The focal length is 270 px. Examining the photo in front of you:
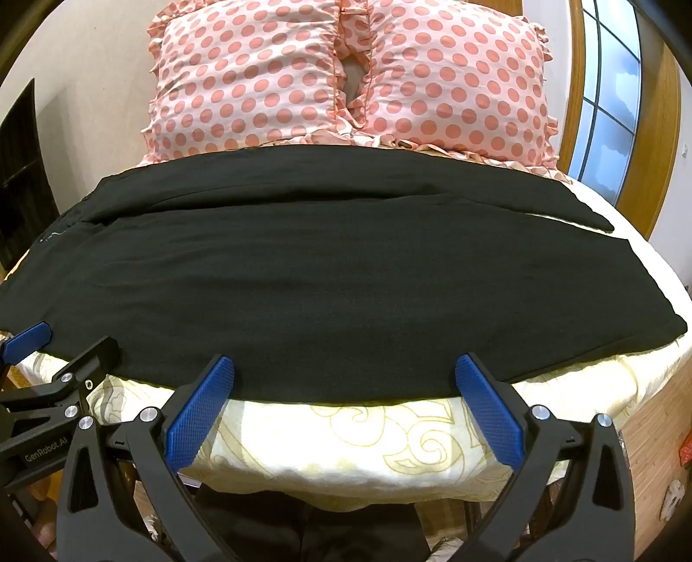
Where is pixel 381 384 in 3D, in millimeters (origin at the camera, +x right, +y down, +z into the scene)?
(14, 42, 105)

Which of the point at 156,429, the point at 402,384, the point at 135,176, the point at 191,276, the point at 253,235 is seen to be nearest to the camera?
the point at 156,429

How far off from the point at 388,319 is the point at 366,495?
0.08 metres

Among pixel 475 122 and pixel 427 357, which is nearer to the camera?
pixel 427 357

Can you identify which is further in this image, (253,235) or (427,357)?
(253,235)

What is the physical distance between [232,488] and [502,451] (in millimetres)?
110

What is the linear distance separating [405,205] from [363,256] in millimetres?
80

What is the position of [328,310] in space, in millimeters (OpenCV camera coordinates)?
(-9, 14, 135)

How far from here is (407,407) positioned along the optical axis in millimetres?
102

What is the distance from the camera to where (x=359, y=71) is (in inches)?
17.34

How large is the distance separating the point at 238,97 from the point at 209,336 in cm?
46.4

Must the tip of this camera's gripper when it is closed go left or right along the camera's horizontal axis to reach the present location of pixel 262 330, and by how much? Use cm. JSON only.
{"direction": "left", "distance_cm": 4.2}

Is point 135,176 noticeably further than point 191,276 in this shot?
Yes

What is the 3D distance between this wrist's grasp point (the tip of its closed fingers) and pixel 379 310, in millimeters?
28

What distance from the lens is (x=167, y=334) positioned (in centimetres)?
12.1

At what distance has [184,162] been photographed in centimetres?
36.8

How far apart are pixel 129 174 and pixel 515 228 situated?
663mm

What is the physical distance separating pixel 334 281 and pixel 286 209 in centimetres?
10.6

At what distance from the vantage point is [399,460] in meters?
0.08

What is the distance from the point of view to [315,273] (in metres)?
0.16

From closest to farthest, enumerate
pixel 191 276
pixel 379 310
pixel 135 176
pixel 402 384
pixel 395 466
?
pixel 395 466
pixel 402 384
pixel 379 310
pixel 191 276
pixel 135 176

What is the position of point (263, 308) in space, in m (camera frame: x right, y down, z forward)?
(-0.044, 0.014, 0.137)

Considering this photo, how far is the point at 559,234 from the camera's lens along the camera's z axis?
196 millimetres

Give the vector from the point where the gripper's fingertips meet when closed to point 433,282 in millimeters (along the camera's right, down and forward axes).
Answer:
(49, -37, 20)

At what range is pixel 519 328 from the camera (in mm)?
120

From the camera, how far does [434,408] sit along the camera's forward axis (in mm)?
100

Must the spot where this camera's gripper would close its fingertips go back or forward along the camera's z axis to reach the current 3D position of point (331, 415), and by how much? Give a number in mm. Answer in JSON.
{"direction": "back", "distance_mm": 29}
